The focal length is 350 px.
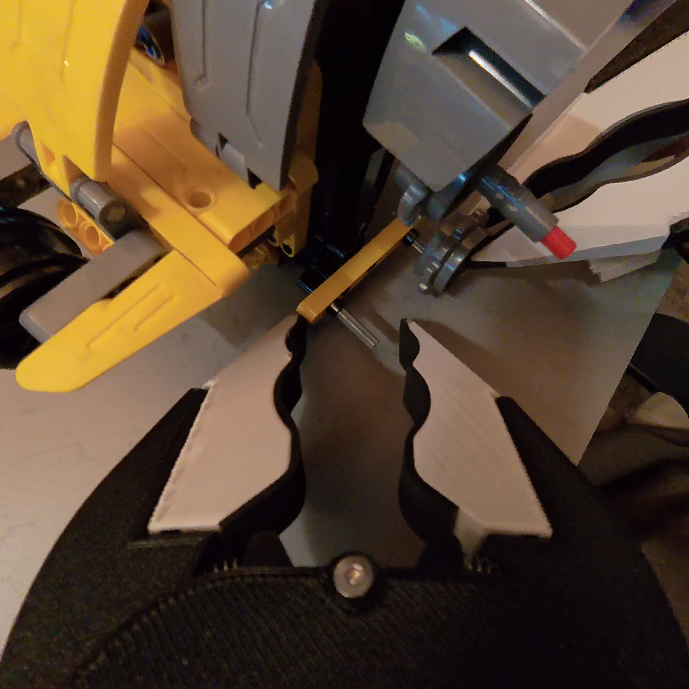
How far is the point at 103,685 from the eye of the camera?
0.041 meters

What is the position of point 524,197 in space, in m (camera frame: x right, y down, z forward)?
(0.040, -0.033, 0.077)

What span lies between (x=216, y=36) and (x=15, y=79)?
38 mm

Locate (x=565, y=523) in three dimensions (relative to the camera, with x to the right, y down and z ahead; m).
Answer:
(0.041, 0.033, 0.060)

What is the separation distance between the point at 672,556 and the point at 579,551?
18.1 centimetres

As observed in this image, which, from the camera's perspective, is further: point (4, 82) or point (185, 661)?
point (4, 82)

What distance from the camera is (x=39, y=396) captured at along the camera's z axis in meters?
0.129

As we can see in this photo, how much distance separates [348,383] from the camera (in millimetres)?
151

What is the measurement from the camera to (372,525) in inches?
5.35

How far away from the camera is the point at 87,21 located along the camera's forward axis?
5.4cm

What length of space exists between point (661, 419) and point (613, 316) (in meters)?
0.138

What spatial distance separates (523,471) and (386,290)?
0.365 feet

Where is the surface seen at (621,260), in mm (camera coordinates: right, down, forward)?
(132, -40, 160)

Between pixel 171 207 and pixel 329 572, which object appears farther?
pixel 171 207

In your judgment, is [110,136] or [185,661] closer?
[185,661]

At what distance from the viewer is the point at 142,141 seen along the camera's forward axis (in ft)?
0.263

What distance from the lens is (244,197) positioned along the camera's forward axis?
0.277ft

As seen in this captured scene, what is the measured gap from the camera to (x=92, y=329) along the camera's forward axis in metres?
0.072

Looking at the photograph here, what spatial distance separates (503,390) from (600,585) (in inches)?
4.64

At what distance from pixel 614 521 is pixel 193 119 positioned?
0.357ft

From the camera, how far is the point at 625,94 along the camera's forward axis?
12.2 cm
